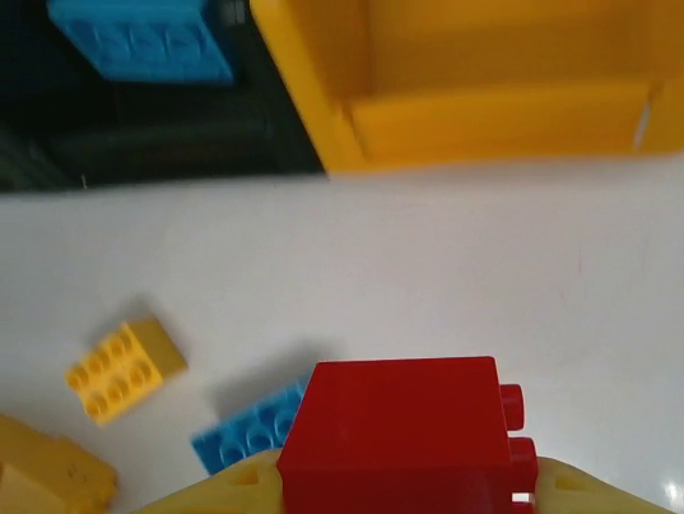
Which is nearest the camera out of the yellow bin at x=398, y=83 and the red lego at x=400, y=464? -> Of the yellow bin at x=398, y=83 and the red lego at x=400, y=464, nearest the camera position is the red lego.
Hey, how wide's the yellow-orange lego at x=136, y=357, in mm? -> Side to side, the width of the yellow-orange lego at x=136, y=357 is about 32mm.
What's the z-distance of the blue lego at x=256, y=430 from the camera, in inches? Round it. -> The blue lego at x=256, y=430 sits 9in from the camera.
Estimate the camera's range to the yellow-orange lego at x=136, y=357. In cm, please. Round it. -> The distance from the camera to the yellow-orange lego at x=136, y=357 is 23cm.
